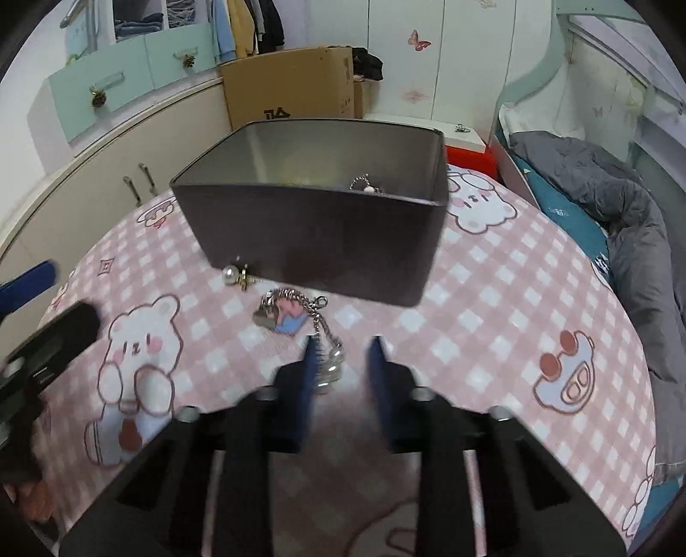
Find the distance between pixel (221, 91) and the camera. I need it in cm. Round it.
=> 76 centimetres
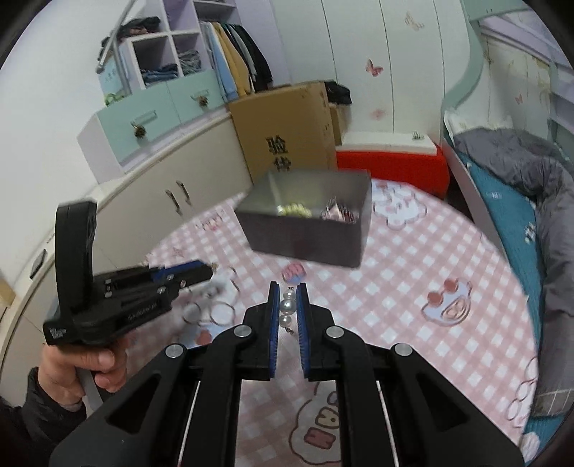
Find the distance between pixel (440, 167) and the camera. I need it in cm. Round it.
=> 110 centimetres
